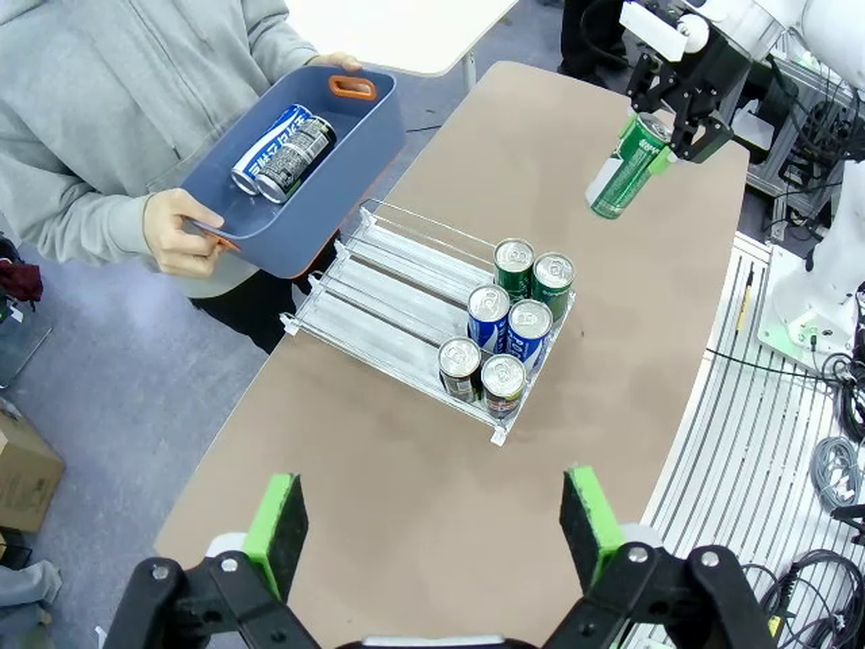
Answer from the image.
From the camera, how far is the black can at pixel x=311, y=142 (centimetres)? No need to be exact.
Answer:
56 cm
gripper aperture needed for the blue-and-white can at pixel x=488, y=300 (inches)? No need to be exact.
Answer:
2 in
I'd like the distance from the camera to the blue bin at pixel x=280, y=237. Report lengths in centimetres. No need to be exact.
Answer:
49 cm
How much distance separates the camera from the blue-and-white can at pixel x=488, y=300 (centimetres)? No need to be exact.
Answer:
58 cm
